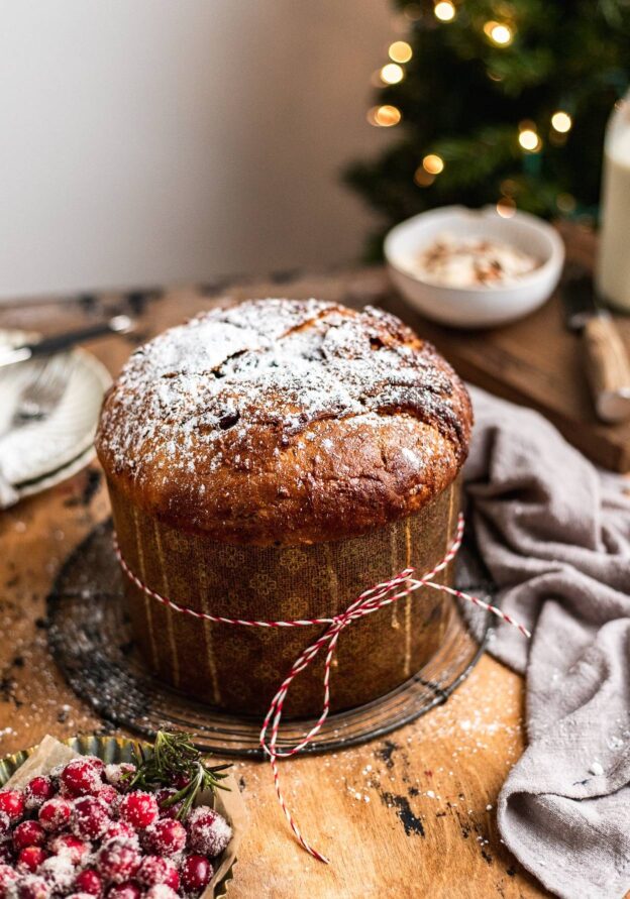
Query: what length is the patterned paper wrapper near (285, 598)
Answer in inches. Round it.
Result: 6 in
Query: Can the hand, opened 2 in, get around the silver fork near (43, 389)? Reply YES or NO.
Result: YES
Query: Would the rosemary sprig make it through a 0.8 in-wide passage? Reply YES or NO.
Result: NO
